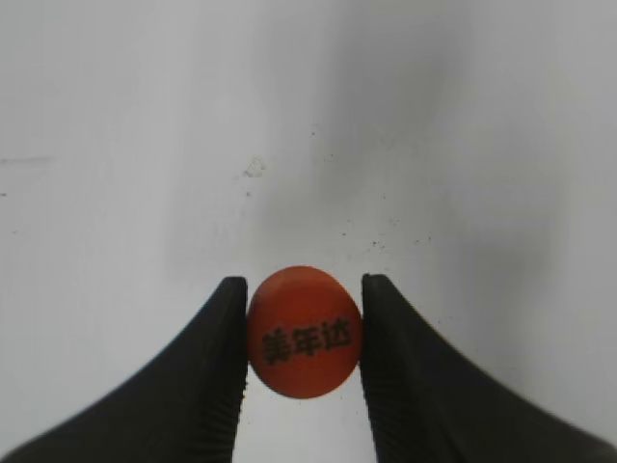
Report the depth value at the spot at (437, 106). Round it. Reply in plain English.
Depth: 18 cm.
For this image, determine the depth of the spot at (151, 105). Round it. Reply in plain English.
It's about 18 cm away.
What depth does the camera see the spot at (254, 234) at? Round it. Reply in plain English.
Close to 18 cm.
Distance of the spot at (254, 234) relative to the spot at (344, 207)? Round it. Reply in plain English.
They're about 4 cm apart.
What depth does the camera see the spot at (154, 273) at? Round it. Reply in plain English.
Maybe 19 cm.
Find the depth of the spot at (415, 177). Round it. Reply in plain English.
Approximately 18 cm.
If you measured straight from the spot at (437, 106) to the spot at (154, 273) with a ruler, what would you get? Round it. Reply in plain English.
roughly 13 cm
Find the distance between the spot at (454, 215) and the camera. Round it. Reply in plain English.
The depth is 18 cm.
